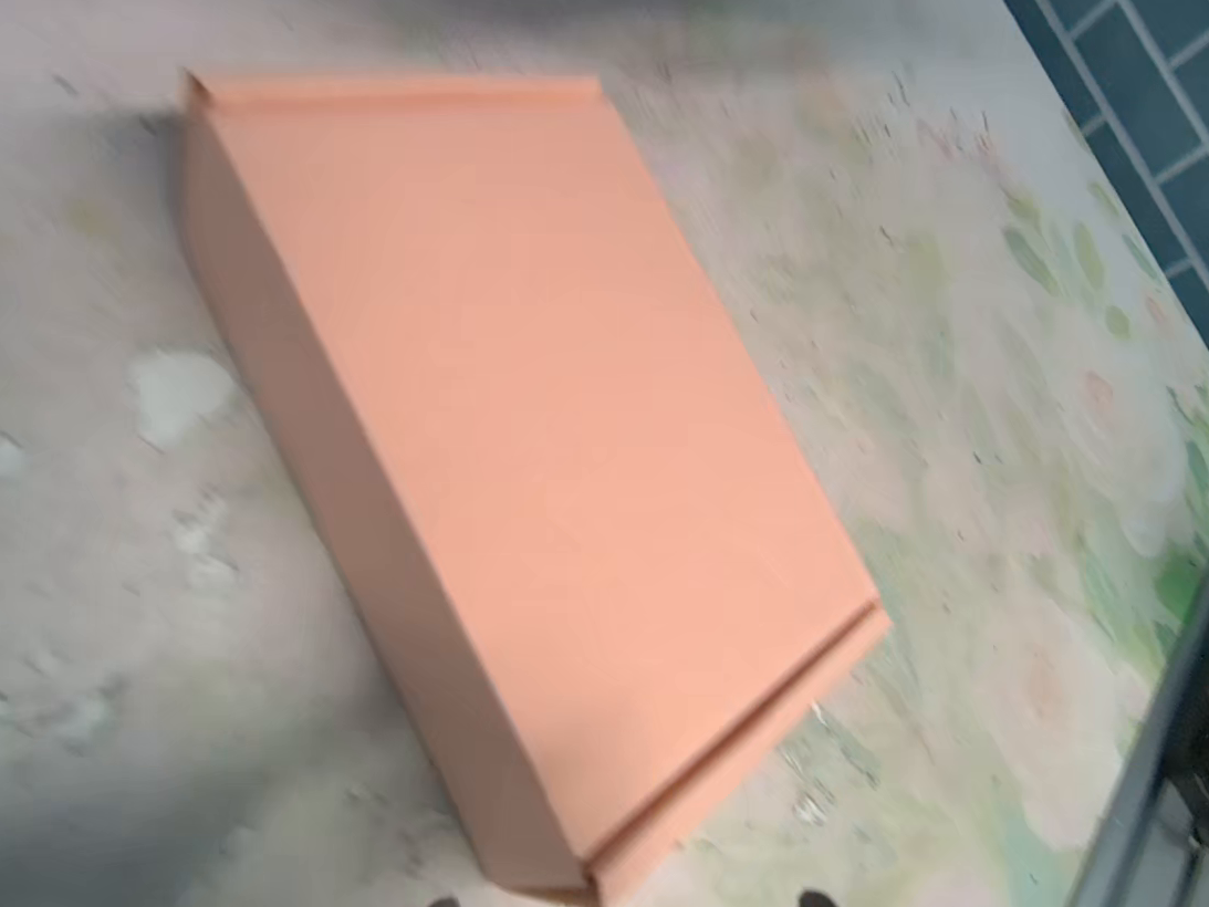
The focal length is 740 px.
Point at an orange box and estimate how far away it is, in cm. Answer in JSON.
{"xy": [604, 573], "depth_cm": 14.6}
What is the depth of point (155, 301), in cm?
16.0
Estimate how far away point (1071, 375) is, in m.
0.404
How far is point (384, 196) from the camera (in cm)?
14.8
